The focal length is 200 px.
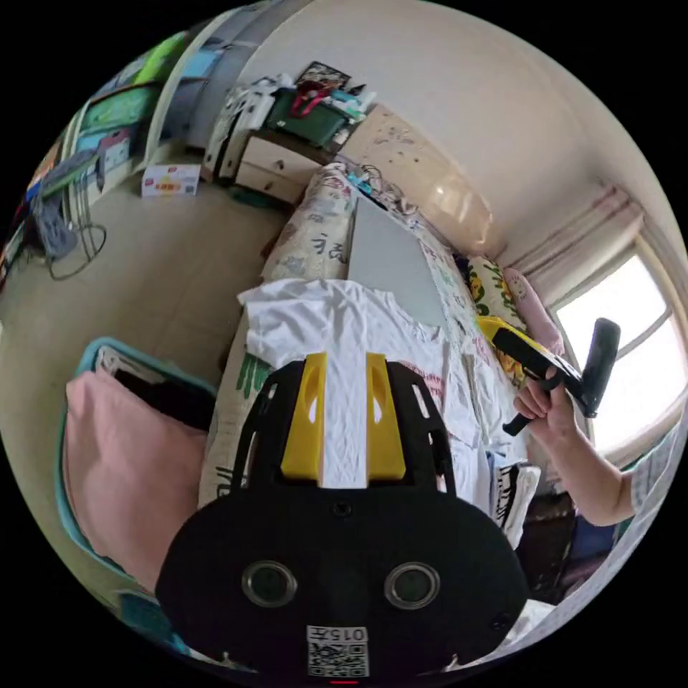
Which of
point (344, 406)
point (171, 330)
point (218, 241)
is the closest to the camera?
point (344, 406)

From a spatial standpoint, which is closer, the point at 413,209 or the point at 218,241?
the point at 218,241

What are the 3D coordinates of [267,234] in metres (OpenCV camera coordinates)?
(-0.548, -0.801, 1.200)

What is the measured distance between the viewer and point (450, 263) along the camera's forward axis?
1540 millimetres

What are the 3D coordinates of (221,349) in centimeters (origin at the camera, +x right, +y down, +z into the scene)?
(-53.5, -0.5, 76.1)

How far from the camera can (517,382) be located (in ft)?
4.60

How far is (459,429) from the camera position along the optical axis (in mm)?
530

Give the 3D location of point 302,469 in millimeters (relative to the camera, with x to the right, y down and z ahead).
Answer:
(-15, 41, 61)

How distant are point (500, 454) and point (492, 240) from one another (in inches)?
99.01

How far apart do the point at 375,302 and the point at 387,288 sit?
132 millimetres

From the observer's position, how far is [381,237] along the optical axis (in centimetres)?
84.3

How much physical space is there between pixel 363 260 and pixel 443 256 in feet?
4.14

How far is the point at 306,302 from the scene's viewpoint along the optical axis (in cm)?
41.5

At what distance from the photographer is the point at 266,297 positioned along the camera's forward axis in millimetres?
389

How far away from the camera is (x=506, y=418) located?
0.92m

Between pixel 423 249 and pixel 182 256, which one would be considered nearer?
pixel 182 256

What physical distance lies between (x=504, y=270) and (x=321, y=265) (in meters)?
2.00

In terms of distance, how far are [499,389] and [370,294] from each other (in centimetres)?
105.3

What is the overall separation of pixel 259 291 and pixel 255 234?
1.09m

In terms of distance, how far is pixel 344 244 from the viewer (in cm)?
65.0

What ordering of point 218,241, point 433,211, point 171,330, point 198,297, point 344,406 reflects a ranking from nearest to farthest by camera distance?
point 344,406
point 171,330
point 198,297
point 218,241
point 433,211

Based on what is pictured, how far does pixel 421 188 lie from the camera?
152.6cm

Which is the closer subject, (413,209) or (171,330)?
(171,330)
